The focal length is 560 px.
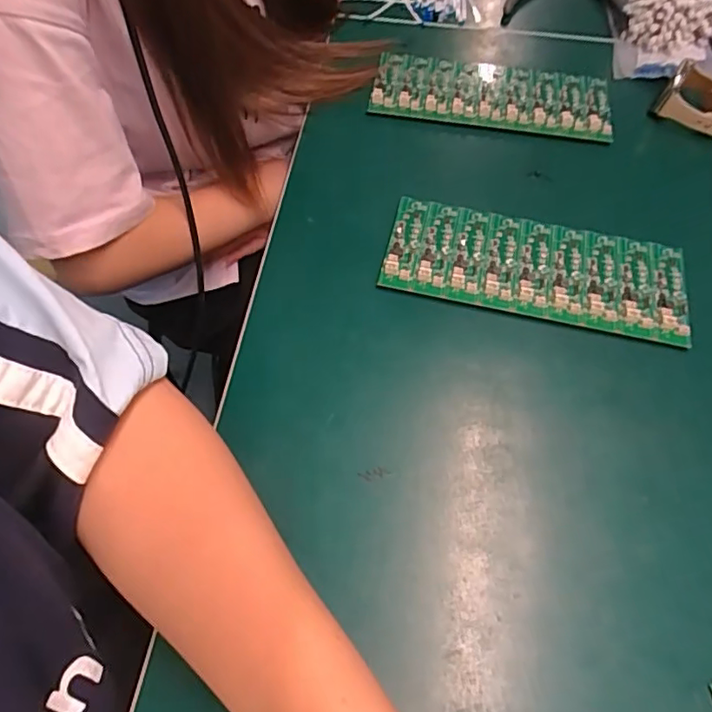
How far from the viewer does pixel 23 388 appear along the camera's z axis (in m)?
0.219

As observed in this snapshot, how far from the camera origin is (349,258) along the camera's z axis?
1.237 ft

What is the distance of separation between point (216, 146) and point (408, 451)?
1.025 ft

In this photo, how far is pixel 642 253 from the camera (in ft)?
1.249

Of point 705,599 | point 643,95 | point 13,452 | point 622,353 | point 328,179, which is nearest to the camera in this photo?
point 13,452

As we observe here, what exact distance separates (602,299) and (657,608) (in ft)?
0.590

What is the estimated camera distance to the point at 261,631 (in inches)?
8.10

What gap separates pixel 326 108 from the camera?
18.15 inches

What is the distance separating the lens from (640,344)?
345 mm

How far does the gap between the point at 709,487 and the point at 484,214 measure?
220 mm

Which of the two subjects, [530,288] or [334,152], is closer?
[530,288]

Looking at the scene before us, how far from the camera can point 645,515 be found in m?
0.294

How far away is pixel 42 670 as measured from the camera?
21.1 cm

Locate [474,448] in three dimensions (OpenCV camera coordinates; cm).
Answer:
(6.5, 5.1, 30.7)

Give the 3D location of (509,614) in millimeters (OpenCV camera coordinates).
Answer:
(73, 123, 267)

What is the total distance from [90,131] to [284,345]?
198 mm

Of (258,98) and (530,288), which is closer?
(530,288)

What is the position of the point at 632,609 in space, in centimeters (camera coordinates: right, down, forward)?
(13.3, 12.2, 26.8)

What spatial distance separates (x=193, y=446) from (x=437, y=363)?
0.152 meters

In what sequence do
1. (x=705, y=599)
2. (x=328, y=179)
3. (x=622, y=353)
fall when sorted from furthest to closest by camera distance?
(x=328, y=179) → (x=622, y=353) → (x=705, y=599)

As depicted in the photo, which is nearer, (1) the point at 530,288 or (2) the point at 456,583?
(2) the point at 456,583

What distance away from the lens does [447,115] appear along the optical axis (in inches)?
17.86

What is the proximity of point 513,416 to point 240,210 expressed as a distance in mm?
305
